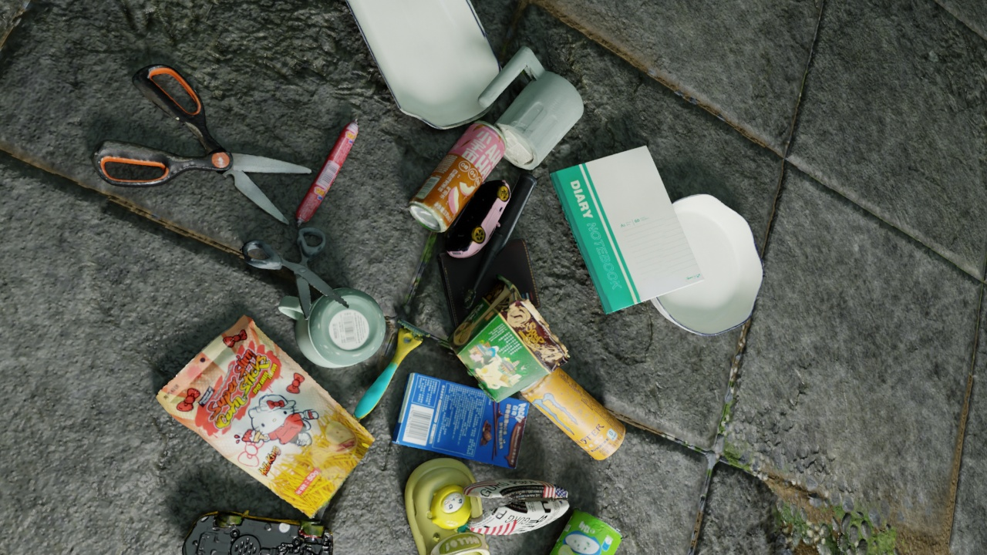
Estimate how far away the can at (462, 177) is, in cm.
88.6
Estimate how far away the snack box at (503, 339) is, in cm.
85.0
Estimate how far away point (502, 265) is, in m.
0.895
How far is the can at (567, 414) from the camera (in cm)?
90.1
